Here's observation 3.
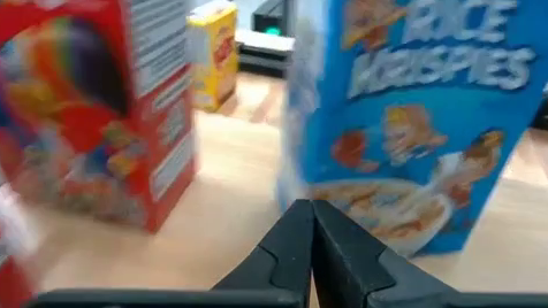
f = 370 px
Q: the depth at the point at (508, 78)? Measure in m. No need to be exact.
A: 0.10
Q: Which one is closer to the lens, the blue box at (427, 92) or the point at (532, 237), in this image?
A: blue box at (427, 92)
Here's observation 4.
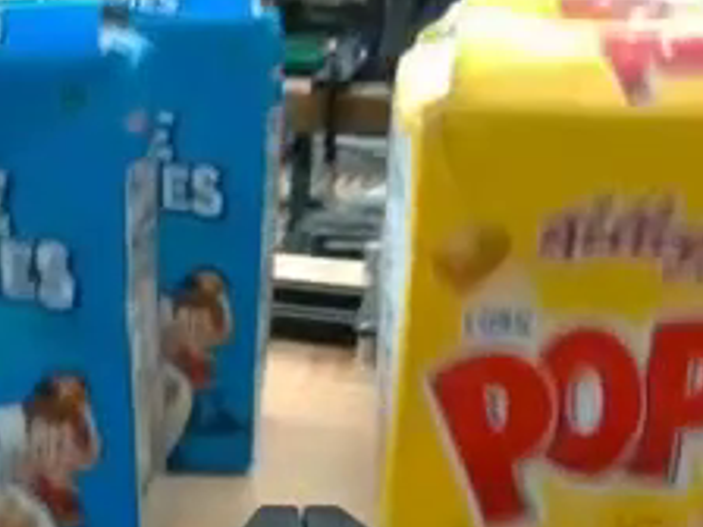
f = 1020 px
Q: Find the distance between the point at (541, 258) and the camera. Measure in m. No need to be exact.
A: 0.15
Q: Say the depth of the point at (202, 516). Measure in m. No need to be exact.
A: 0.26
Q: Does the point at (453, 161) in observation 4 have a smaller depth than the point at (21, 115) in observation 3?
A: no
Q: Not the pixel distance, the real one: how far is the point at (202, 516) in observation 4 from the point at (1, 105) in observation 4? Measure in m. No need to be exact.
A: 0.13
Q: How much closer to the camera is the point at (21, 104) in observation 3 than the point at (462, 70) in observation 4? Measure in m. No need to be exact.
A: 0.03
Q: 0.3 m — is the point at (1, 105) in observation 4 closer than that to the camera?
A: yes
